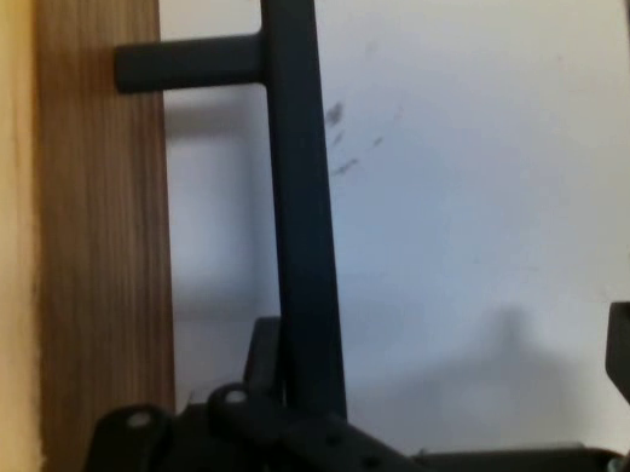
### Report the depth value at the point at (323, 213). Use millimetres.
186

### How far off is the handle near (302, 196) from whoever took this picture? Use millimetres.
186

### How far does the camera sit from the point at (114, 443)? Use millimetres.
121

